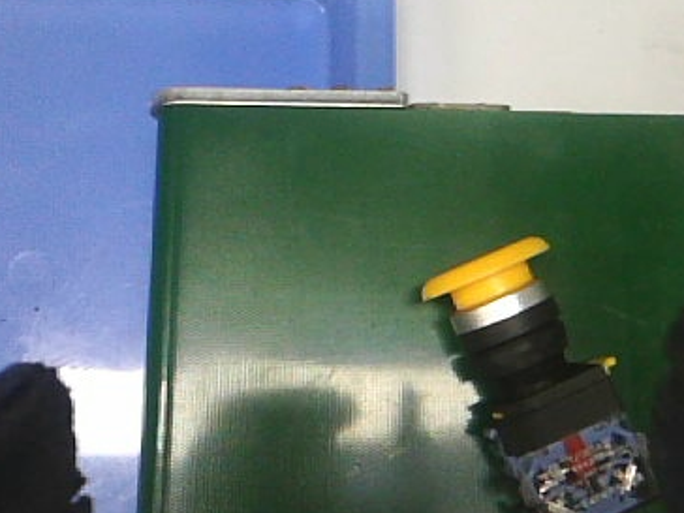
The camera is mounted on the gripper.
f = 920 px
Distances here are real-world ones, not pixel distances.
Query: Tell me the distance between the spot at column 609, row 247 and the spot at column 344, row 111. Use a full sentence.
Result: The actual distance between the spot at column 609, row 247 and the spot at column 344, row 111 is close to 9.2cm.
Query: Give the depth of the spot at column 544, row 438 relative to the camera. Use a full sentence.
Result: Seen from the camera, the spot at column 544, row 438 lies at a depth of 24.2cm.
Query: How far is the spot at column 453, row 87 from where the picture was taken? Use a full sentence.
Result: The distance between the lens and the spot at column 453, row 87 is 35.6cm.
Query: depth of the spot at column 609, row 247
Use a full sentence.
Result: In camera coordinates, the spot at column 609, row 247 has a depth of 28.2cm.
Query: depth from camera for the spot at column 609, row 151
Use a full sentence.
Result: Along the camera's viewing axis, the spot at column 609, row 151 is 28.6cm out.
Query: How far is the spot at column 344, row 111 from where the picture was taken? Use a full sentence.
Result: The estimated depth of the spot at column 344, row 111 from the camera is 28.5cm.
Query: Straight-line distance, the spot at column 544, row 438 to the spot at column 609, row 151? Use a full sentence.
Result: The estimated distance from the spot at column 609, row 151 to the spot at column 544, row 438 is 9.7cm.
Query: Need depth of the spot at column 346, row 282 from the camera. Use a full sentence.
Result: From the lens, the spot at column 346, row 282 is about 27.7cm away.
